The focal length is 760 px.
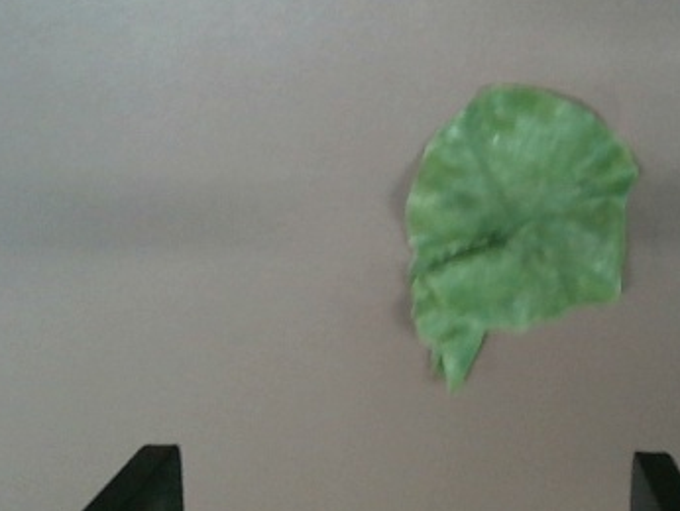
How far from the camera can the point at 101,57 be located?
0.35 meters

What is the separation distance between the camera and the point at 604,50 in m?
0.33

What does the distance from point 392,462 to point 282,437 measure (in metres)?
0.06

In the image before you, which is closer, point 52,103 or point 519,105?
point 519,105

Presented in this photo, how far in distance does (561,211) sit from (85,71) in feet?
0.73

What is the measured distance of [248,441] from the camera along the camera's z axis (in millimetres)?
411

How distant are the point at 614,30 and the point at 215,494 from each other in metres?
0.31

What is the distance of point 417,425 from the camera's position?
1.289 ft

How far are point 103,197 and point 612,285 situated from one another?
24.3cm

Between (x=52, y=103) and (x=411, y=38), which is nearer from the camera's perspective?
(x=411, y=38)

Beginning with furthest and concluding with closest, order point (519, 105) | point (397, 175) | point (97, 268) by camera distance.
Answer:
point (97, 268)
point (397, 175)
point (519, 105)

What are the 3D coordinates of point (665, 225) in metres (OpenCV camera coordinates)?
(0.154, -0.014, 0.344)

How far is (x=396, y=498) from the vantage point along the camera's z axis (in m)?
0.41

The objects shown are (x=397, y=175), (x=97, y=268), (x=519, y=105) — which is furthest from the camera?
(x=97, y=268)

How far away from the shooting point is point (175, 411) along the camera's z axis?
41.1 cm

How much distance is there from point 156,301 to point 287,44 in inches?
5.61

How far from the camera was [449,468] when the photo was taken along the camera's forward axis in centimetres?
39.8

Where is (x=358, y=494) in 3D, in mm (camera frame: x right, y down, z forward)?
(11, 125, 411)

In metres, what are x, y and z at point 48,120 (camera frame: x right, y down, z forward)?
(-0.133, -0.063, 0.370)

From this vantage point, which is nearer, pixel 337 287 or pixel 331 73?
pixel 331 73

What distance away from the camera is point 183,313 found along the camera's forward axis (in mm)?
392

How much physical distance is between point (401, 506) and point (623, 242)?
0.18 m

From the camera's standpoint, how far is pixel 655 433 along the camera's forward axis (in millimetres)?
374
